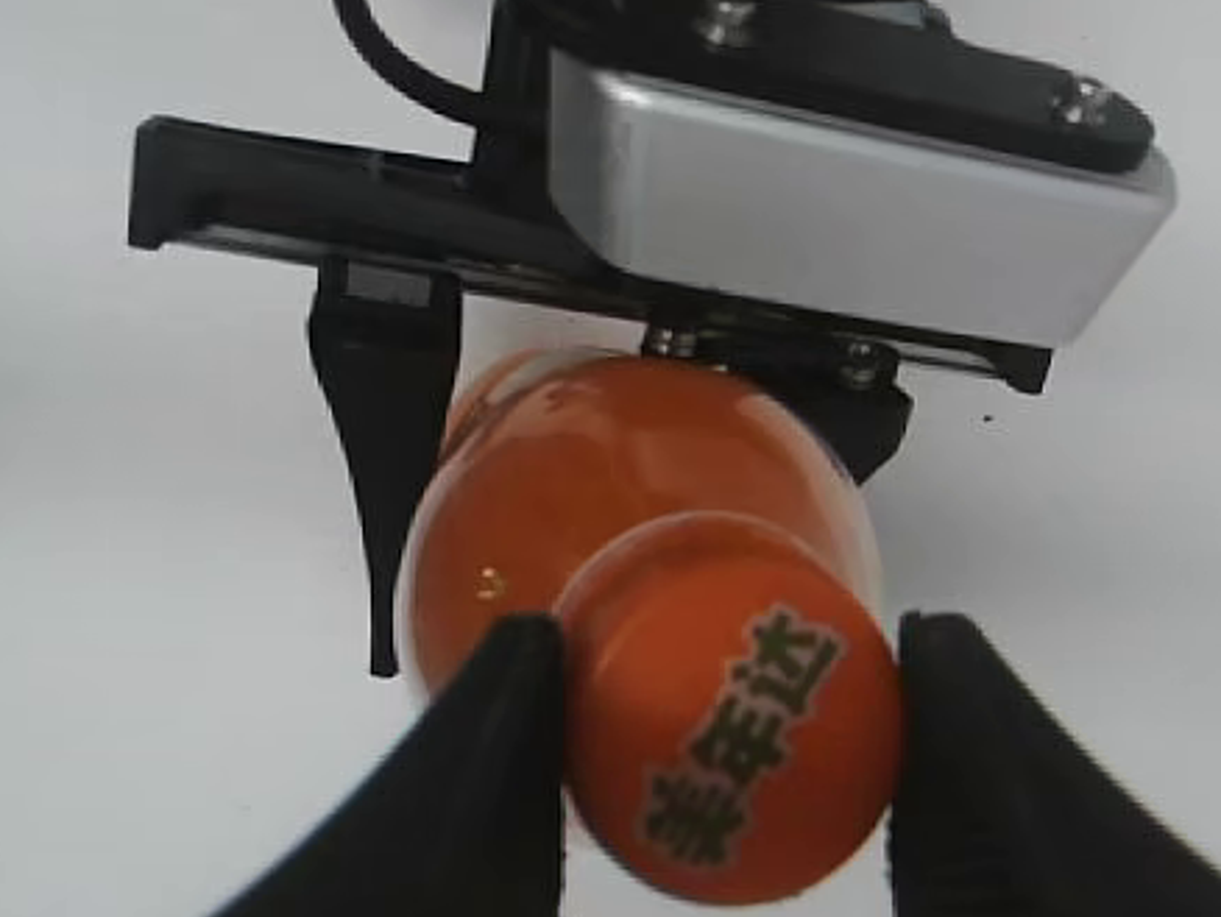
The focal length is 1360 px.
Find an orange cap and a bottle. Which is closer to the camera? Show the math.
Orange cap: pixel (731, 678), depth: about 10.9 cm
Bottle: pixel (639, 497), depth: about 14.9 cm
Compare the depths: 10.9 < 14.9
Closer to the camera: orange cap
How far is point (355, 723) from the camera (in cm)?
34.1
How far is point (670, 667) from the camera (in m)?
0.11
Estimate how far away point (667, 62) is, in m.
0.14
